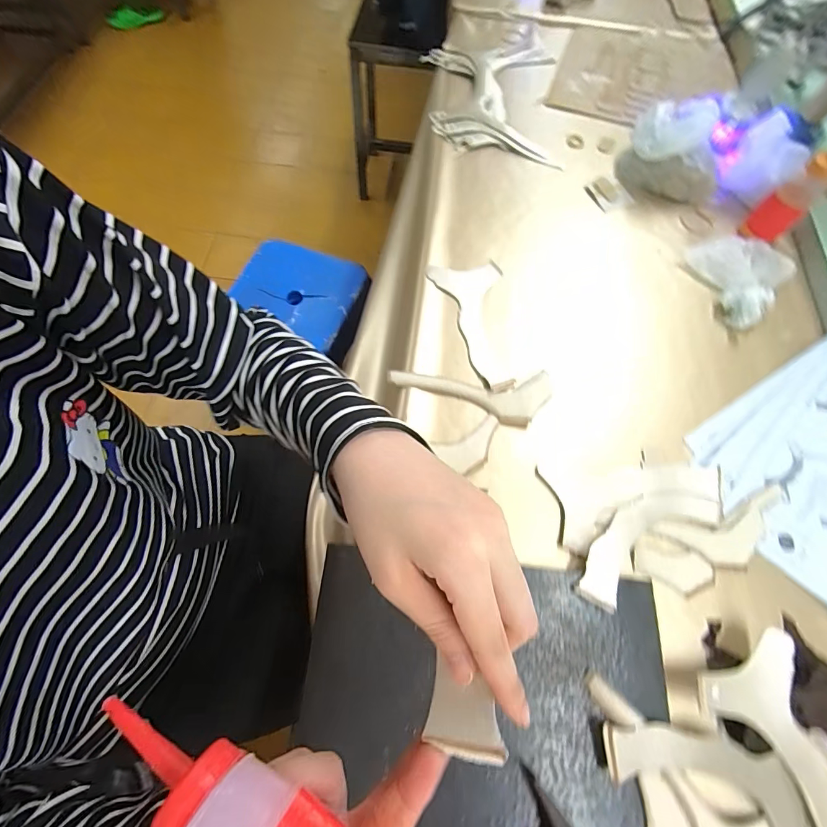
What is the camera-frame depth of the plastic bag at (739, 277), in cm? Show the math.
Opposite edges: (700, 242), (756, 325)
Actual span across the line of sight ≈ 12.9 cm
Span in pixels = √((756 − 700)² + (325 − 242)²) = 100 px
Focal length ≈ 410 px
Depth = focal length × actual span ÷ span in pixels = 410 × 12.9 ÷ 100 = 52.9 cm
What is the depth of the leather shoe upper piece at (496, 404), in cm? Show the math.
Opposite edges: (390, 383), (551, 384)
Actual span across the line of sight ≈ 18.5 cm
Span in pixels = √((551 − 390)² + (384 − 383)²) = 161 px
Depth = focal length × actual span ÷ span in pixels = 410 × 18.5 ÷ 161 = 47.1 cm
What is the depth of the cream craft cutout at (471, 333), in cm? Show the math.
Opposite edges: (479, 266), (488, 389)
Actual span across the line of sight ≈ 15.6 cm
Span in pixels = √((488 − 479)² + (389 − 266)²) = 123 px
Depth = focal length × actual span ÷ span in pixels = 410 × 15.6 ÷ 123 = 52.0 cm
